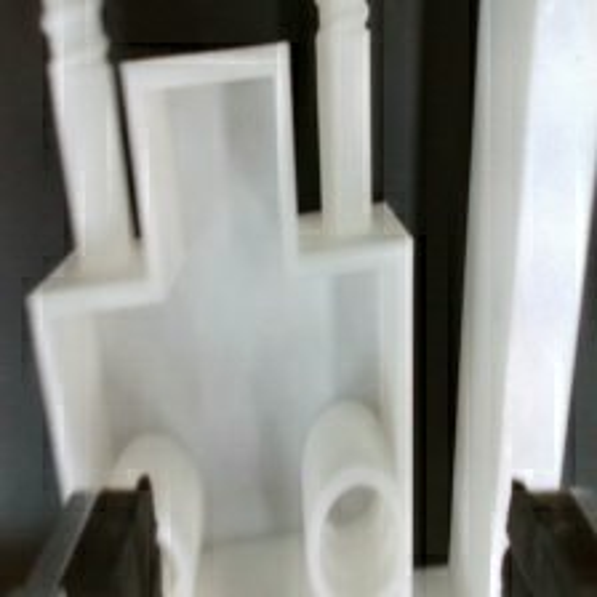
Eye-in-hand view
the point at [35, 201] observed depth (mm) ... 134
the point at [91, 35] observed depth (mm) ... 109
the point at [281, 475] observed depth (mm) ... 155
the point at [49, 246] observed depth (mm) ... 137
